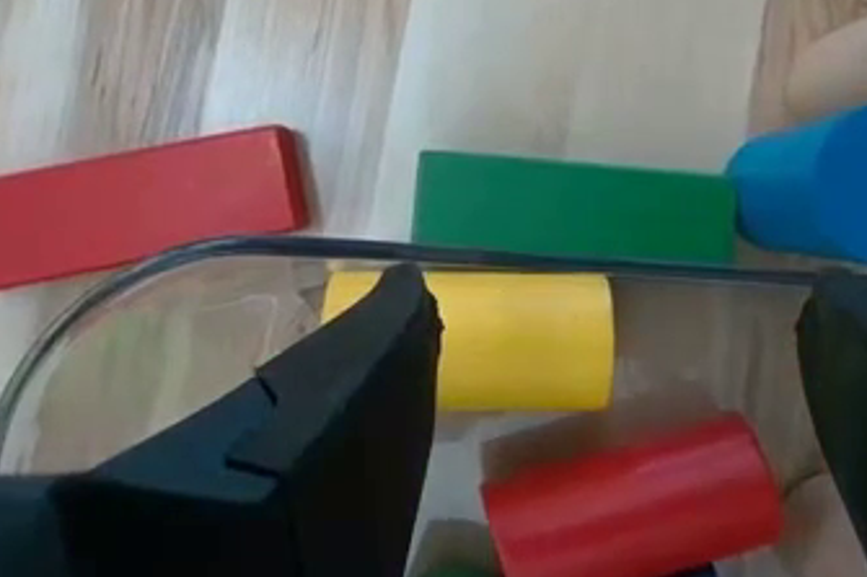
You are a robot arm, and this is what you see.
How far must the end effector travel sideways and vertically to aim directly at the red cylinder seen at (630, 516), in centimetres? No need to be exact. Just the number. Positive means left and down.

-1, 7

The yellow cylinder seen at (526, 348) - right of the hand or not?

no

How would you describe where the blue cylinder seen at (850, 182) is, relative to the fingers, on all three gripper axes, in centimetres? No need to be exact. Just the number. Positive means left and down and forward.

-5, 0, 4

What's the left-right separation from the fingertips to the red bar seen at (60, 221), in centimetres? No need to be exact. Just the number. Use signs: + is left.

11

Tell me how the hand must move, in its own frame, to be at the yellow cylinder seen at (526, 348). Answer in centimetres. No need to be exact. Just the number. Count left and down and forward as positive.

1, 4, 5

